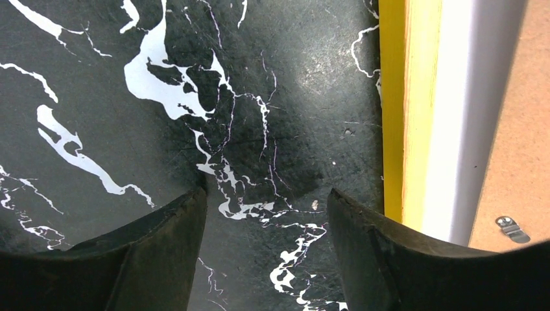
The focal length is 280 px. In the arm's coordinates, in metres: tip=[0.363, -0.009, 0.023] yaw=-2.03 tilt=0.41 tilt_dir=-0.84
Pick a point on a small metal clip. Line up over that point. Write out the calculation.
Small metal clip: pixel (510, 228)
Spot straight below the gripper: (264, 185)
Error right in the image ~ 0.184 m
Error up in the image ~ -0.057 m
Image right, in the arm's axes = (cos(yaw), sin(yaw)) = (cos(-2.03), sin(-2.03)) = (-0.443, -0.896)
Image up, in the arm's axes = (-sin(yaw), cos(yaw)) = (0.896, -0.443)
Move = error right * image right + error up * image up = 0.184 * (-0.443, -0.896) + (-0.057) * (0.896, -0.443) = (-0.133, -0.140) m
New position = tip + move = (0.363, -0.009) + (-0.133, -0.140) = (0.230, -0.149) m
Length of the move = sqrt((-0.133)**2 + (-0.140)**2) = 0.193 m
Lined up to begin with (within 0.02 m)? 0.193 >= 0.02, so no
